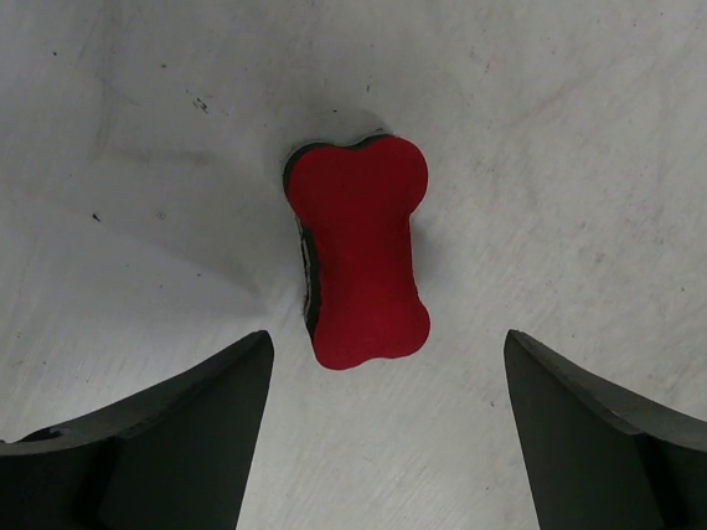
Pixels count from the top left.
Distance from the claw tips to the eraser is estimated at 1 inch.
